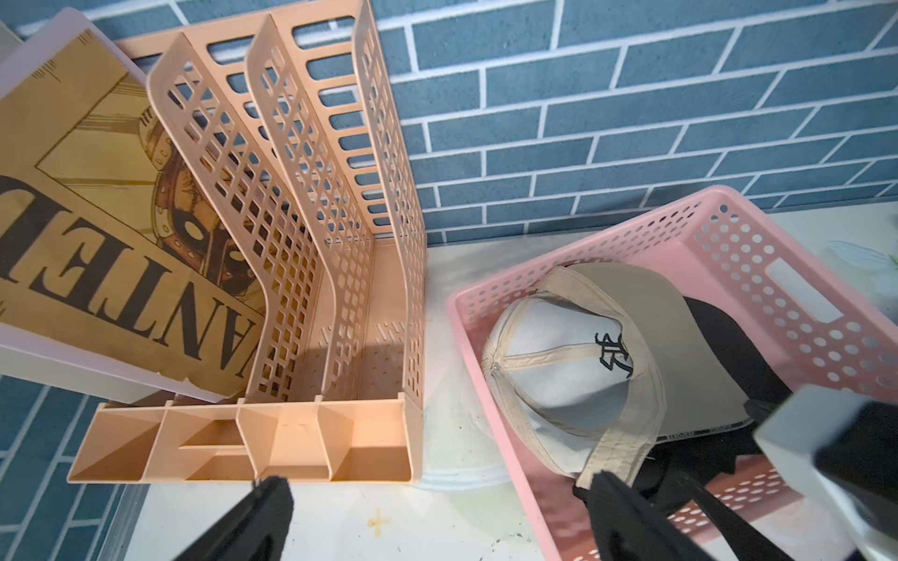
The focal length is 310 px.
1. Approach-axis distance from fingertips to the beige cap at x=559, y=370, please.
187mm
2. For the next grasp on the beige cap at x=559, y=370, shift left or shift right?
right
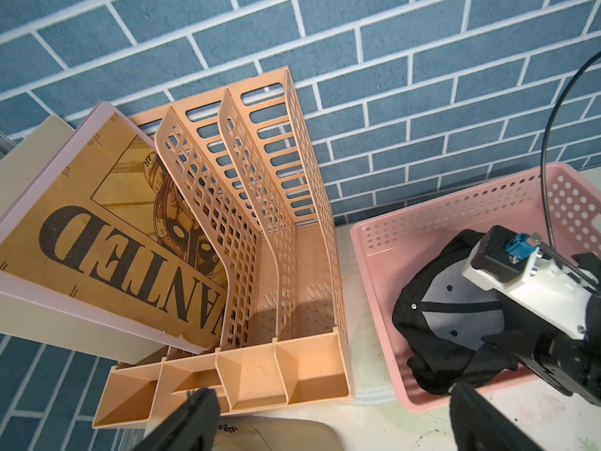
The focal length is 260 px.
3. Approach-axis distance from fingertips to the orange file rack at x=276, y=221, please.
326mm
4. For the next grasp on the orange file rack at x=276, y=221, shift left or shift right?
left
